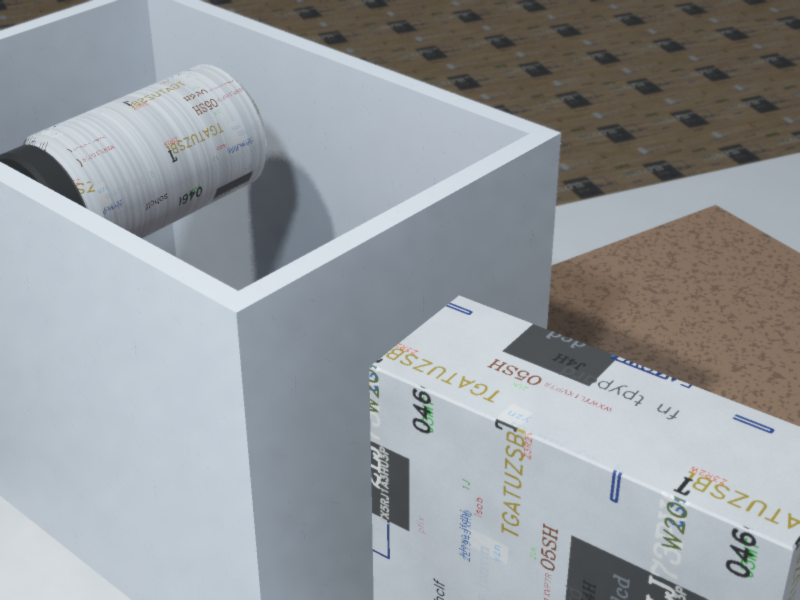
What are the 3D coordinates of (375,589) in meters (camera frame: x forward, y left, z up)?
(0.543, 0.010, -0.120)

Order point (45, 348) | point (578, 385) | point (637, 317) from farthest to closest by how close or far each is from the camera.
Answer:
point (637, 317) → point (45, 348) → point (578, 385)

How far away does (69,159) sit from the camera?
606mm

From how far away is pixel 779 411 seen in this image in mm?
738

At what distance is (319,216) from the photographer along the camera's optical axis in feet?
2.428

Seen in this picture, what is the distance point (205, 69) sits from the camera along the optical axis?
672 millimetres

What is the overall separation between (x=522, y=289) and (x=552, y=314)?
0.625 ft

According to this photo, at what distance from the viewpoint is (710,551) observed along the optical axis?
422mm

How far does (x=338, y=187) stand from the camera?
71.8cm

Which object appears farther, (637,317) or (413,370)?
(637,317)

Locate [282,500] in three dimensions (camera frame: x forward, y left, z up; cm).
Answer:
(54.9, 4.9, -8.4)

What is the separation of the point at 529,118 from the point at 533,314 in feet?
8.669

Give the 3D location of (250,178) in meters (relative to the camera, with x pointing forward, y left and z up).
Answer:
(0.684, 0.078, 0.063)

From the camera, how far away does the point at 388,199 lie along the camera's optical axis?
693 mm

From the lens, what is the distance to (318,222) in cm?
74.3

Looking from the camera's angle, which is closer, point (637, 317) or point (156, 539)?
point (156, 539)

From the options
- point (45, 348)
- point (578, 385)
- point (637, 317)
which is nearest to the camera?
point (578, 385)

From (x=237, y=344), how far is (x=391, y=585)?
4.84 inches

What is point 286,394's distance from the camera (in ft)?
1.720

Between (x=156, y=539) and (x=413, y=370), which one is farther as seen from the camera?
(x=156, y=539)

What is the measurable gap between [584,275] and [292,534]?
0.357 m

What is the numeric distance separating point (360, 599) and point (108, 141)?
248 mm

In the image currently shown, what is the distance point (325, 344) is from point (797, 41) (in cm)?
339.6
